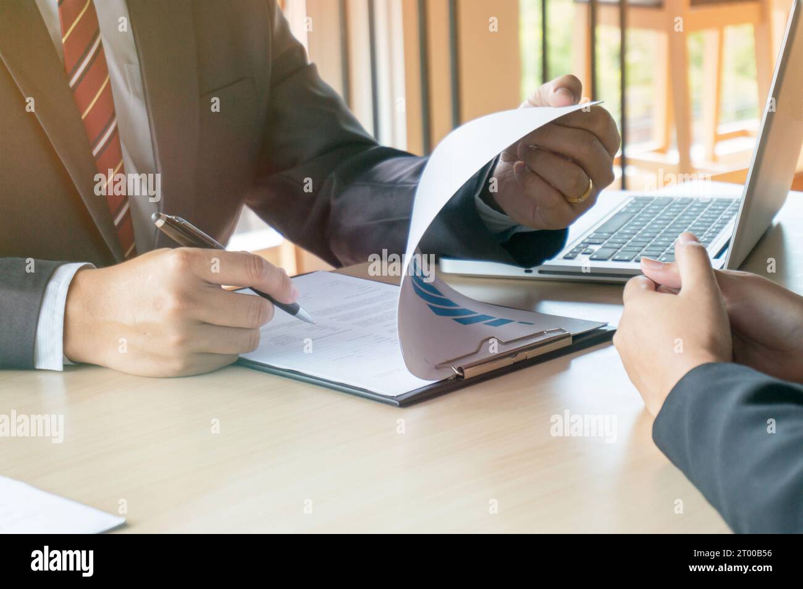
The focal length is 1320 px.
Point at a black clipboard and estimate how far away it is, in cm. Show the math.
Location: (446, 383)
Edge pixels: (240, 364), (613, 335)
Size in the image = sqrt((613 - 240)**2 + (364 - 335)**2) = 374 px
Physical size ~ 24.0 cm
Distance from the camera = focal length * physical size / size in the image = 1320 * 24.0 / 374 = 84.7 cm
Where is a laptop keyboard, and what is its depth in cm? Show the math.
Location: (655, 228)
Edge pixels: (563, 257), (738, 207)
Size in the image = sqrt((738 - 563)**2 + (257 - 207)**2) = 182 px
Physical size ~ 16.3 cm
Distance from the camera = focal length * physical size / size in the image = 1320 * 16.3 / 182 = 118.2 cm
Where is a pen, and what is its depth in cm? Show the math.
Location: (204, 240)
Edge pixels: (154, 213), (313, 322)
Size in the image = sqrt((313 - 154)**2 + (322 - 213)**2) = 193 px
Physical size ~ 13.4 cm
Distance from the camera = focal length * physical size / size in the image = 1320 * 13.4 / 193 = 91.6 cm
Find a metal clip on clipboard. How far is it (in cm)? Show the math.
Location: (508, 355)
Edge pixels: (436, 366), (571, 334)
Size in the image = sqrt((571 - 436)**2 + (366 - 334)**2) = 139 px
Physical size ~ 9.1 cm
Distance from the camera = focal length * physical size / size in the image = 1320 * 9.1 / 139 = 86.4 cm
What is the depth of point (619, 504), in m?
0.68
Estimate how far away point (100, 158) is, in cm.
114.8
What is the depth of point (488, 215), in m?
1.08
